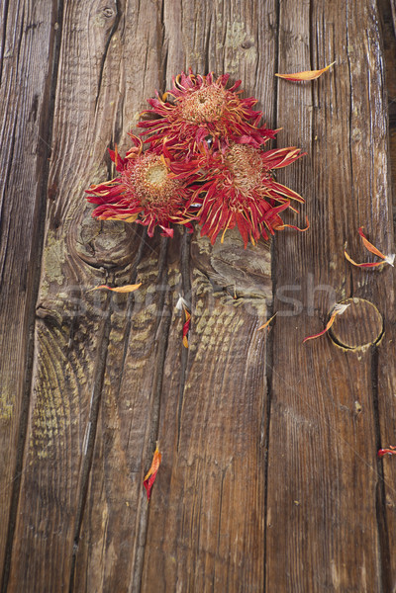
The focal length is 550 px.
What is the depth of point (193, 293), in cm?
38.1
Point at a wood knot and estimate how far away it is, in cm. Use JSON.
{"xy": [357, 325], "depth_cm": 37.3}
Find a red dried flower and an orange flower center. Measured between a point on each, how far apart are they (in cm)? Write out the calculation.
Red dried flower: at (203, 116), depth ≈ 35.8 cm
Orange flower center: at (150, 181), depth ≈ 36.2 cm
Gap in the image plane ≈ 5.4 cm
Depth gap = 36.2 - 35.8 = 0.4 cm
Straight-line distance = √(gap in the image plane² + depth gap²) = √(5.4² + 0.4²) = 5.4 cm
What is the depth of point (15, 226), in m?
0.39
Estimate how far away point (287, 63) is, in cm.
39.6
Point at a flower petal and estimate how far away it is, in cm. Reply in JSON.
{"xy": [305, 74], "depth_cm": 39.2}
